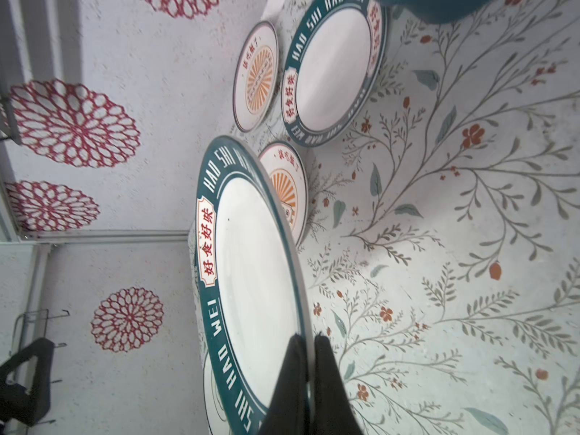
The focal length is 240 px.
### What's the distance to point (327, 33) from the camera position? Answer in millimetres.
310 mm

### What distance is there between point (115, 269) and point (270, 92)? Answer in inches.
28.5 in

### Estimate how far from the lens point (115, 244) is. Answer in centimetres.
83.9 cm

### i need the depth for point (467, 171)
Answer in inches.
6.9 in

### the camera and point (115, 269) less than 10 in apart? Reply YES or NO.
NO

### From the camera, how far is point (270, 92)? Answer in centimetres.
42.1 cm

